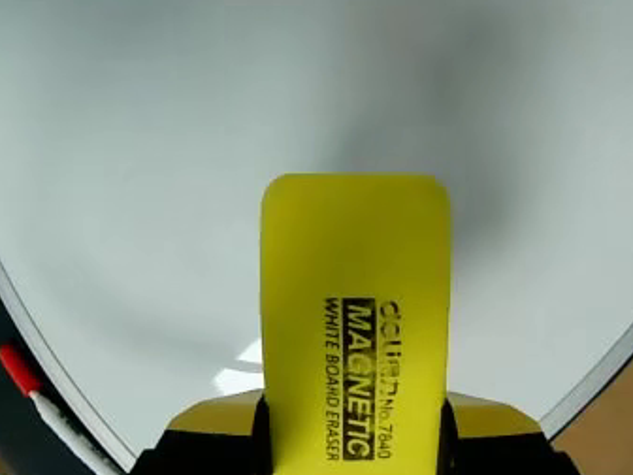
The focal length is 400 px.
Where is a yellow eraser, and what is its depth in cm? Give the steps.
Location: (355, 245)
Edges: (264, 358), (445, 358)
Apparent span = 445 − 264 = 181 px
Physical span ≈ 4.3 cm
Depth = focal length × physical span ÷ apparent span = 400 × 4.3 ÷ 181 = 9.5 cm
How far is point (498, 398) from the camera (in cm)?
19.7
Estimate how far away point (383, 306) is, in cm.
9.1
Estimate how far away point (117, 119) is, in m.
0.191
